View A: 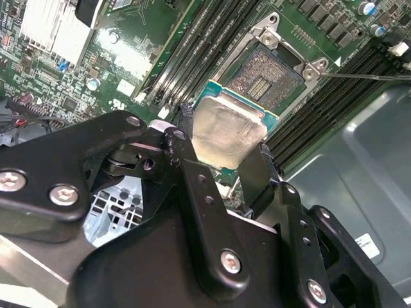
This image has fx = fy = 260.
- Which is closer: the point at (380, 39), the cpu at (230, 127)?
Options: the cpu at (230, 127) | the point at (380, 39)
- the cpu at (230, 127)
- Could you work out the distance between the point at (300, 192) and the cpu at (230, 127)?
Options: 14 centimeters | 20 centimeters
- 14 centimeters
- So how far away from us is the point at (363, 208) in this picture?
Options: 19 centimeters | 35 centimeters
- 19 centimeters
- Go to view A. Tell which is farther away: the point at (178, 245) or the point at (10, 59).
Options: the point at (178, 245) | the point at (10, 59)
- the point at (10, 59)
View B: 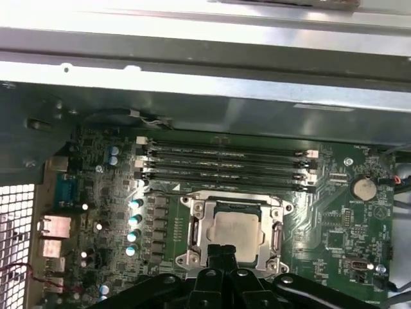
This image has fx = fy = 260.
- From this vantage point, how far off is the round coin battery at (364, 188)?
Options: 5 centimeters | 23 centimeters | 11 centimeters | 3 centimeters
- 23 centimeters
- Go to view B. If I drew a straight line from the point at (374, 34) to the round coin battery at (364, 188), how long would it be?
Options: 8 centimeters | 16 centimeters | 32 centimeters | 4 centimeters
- 16 centimeters
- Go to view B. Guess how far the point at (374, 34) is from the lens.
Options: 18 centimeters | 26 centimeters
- 26 centimeters
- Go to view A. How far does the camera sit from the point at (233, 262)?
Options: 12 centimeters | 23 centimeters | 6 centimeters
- 6 centimeters
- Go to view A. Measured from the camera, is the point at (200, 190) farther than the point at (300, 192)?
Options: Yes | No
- No
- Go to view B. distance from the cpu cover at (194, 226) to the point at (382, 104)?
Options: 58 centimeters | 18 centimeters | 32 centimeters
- 18 centimeters
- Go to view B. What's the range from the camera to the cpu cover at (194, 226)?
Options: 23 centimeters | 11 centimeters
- 23 centimeters
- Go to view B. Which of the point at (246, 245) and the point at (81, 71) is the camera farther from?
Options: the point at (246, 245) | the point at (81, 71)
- the point at (246, 245)
